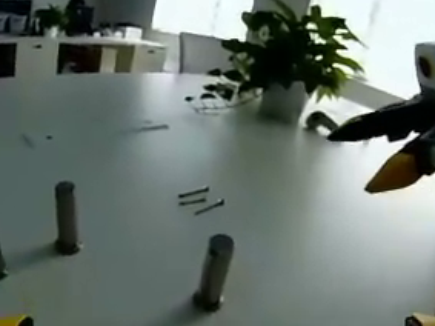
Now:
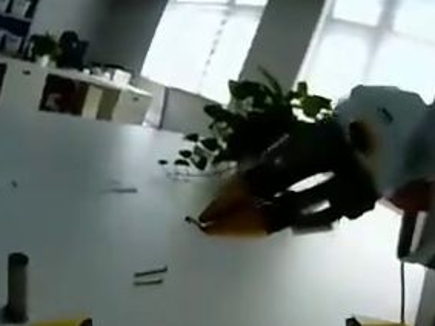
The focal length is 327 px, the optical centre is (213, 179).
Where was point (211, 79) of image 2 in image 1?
[223, 20]
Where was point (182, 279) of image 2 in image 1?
[225, 195]
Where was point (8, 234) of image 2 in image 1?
[48, 176]
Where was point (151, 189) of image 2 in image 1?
[182, 124]
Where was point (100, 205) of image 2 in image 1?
[134, 142]
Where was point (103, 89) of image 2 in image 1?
[117, 48]
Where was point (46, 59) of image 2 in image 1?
[55, 30]
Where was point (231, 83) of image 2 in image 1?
[244, 15]
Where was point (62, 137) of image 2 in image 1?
[84, 93]
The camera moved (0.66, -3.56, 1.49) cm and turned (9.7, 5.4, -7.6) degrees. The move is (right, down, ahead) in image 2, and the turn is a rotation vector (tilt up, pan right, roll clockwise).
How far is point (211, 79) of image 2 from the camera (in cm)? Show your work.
Match in image 1: (223, 20)
Lens distortion: too large to triangulate
Estimated depth ≈ 352.0 cm
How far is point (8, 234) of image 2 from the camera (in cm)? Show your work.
Match in image 1: (48, 176)
Lens distortion: too large to triangulate
Estimated depth ≈ 34.3 cm
